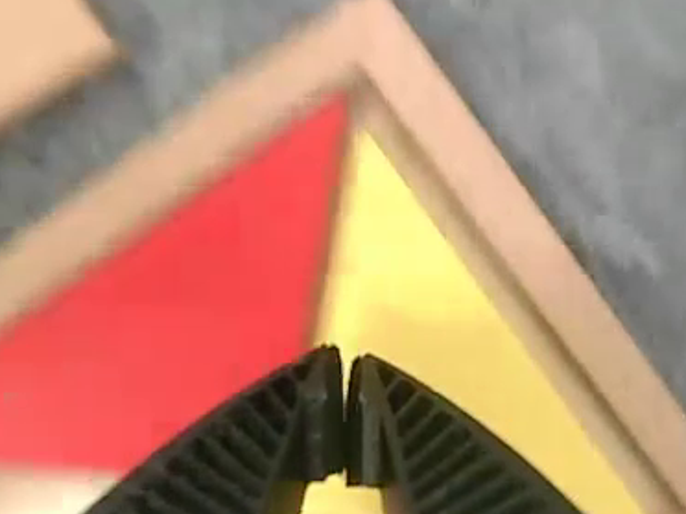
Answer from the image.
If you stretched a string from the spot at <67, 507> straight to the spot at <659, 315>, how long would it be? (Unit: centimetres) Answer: 11.1
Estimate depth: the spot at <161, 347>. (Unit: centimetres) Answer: 14.6
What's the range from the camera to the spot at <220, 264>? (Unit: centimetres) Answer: 14.4
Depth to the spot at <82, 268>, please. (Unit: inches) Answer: 5.6
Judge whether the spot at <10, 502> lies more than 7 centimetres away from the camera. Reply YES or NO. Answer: YES
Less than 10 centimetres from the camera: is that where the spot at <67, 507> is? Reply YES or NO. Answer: NO
